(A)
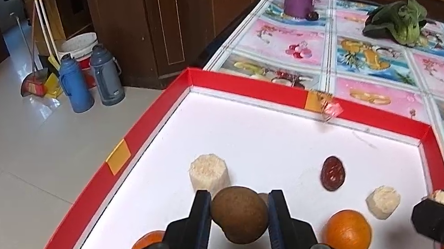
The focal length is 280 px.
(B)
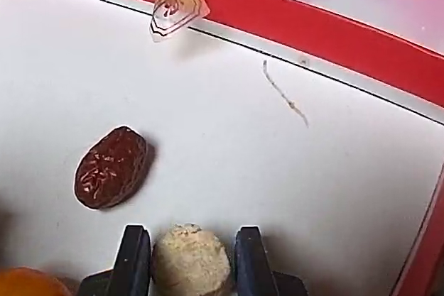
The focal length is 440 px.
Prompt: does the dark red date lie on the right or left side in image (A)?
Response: right

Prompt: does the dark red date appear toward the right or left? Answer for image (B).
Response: left

